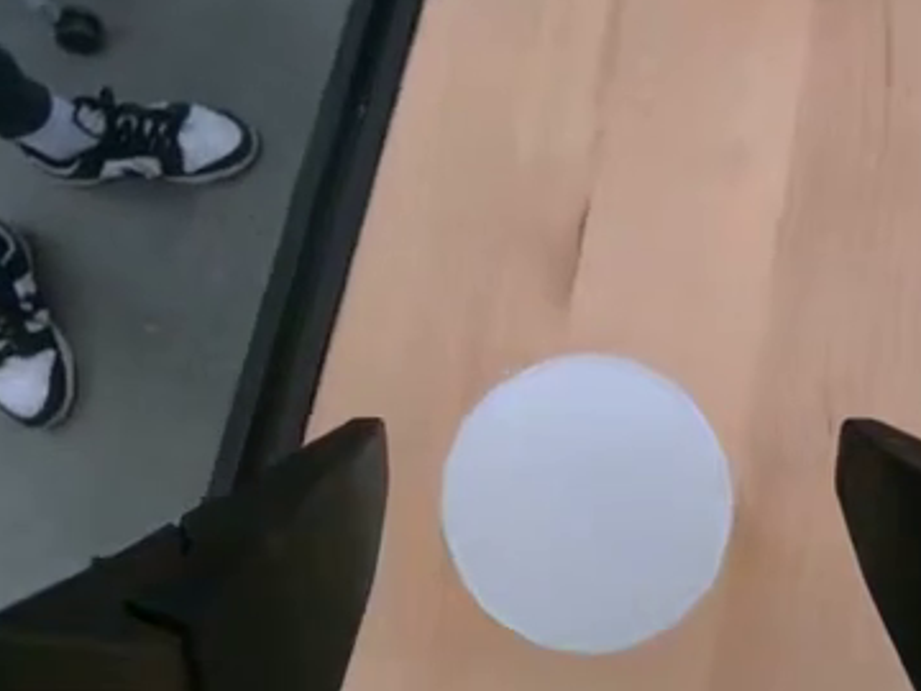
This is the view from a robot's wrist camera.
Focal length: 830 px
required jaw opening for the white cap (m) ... 0.04
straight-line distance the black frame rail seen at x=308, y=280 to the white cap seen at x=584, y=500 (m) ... 0.11
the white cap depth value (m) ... 0.13
